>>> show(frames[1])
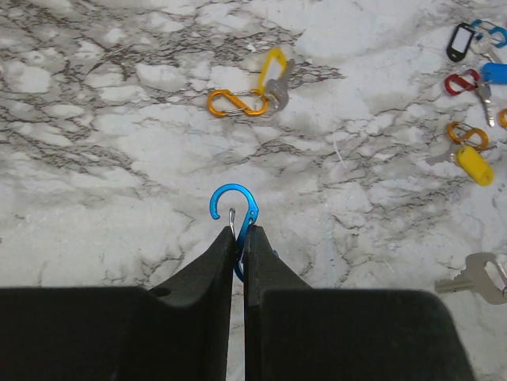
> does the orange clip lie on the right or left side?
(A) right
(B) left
(A) right
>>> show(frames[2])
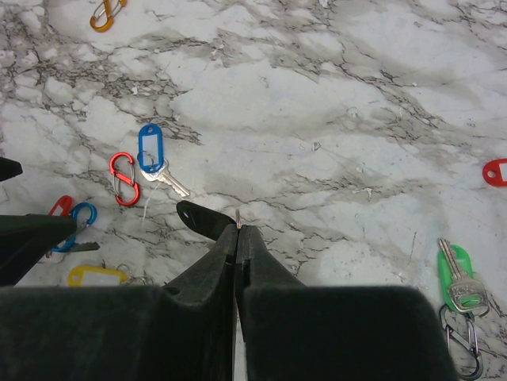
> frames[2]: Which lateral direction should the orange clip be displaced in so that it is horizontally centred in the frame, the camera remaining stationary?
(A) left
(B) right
(B) right
